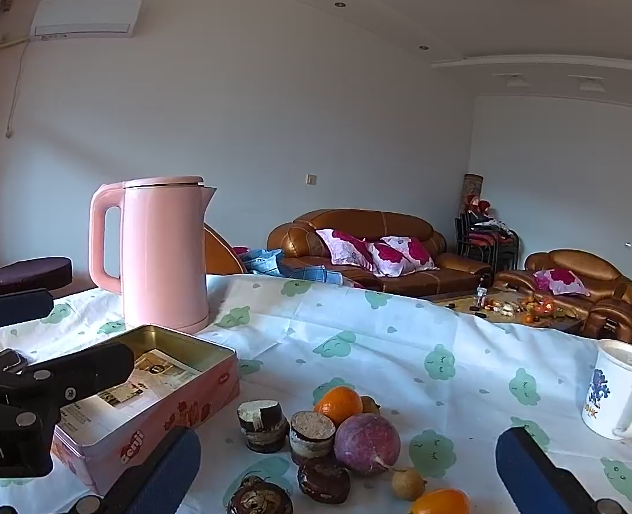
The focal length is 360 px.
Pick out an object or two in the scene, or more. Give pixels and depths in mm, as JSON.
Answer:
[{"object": "white mug", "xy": [618, 391], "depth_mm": 264}, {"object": "yellow oval fruit", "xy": [441, 512], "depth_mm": 175}, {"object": "tablecloth", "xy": [460, 333], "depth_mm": 468}, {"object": "dark round fruit", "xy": [259, 509], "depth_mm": 177}, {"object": "small brown fruit", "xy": [408, 483], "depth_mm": 210}, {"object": "purple fruit", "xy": [368, 445], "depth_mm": 229}]

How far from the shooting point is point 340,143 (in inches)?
129.51

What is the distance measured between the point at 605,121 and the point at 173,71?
442.1cm

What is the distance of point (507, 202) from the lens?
4097 mm

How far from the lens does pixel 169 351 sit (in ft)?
1.33

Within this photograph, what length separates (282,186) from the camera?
3.01 metres

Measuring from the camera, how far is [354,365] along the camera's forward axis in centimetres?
43.8

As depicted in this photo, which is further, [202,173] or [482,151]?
[482,151]

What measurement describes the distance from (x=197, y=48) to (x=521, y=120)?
382.0cm

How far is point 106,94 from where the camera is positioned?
203.5cm

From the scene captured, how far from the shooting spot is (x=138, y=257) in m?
0.47

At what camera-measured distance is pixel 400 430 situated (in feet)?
1.00

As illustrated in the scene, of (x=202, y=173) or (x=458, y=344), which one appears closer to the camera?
(x=458, y=344)

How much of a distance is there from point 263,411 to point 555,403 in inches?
14.11

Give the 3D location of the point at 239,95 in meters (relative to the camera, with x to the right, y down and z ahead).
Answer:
(-0.617, -1.317, 2.640)

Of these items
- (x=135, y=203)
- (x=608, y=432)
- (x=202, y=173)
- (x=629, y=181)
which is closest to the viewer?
(x=608, y=432)

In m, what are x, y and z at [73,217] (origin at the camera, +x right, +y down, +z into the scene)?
(-1.657, -0.351, 2.060)

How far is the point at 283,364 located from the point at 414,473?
23.9 cm
